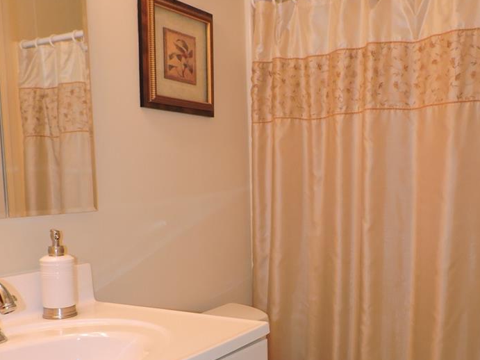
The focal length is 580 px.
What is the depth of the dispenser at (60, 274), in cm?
130.7
